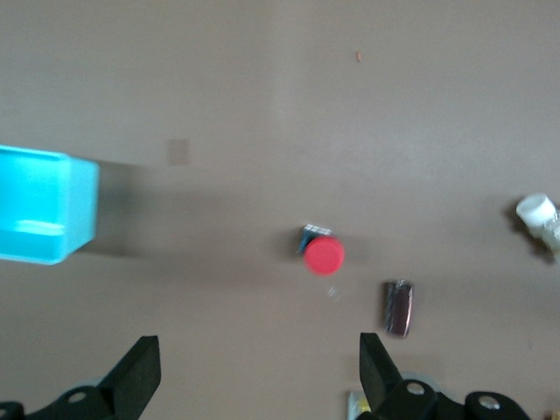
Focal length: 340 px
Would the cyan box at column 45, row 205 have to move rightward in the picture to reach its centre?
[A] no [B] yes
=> [B]
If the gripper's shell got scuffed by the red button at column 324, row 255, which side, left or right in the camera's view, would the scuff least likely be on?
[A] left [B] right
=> [A]
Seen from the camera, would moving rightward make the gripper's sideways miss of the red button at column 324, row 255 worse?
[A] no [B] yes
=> [A]
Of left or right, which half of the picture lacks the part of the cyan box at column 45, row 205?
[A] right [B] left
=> [A]
